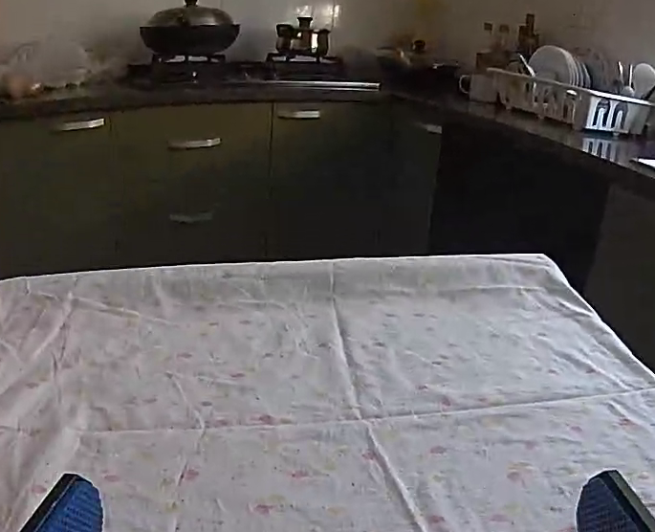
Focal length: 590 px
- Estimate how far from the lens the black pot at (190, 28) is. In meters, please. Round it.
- I'd estimate 1.63 m.
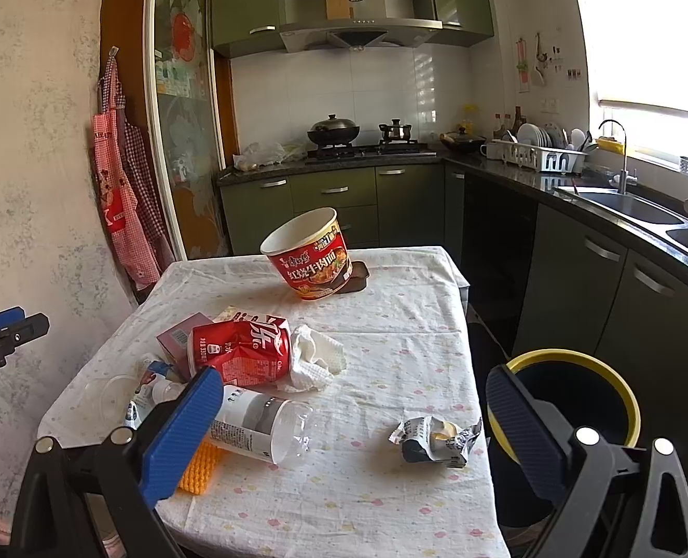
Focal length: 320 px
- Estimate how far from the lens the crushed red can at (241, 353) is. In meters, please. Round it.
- I'd estimate 0.31 m.
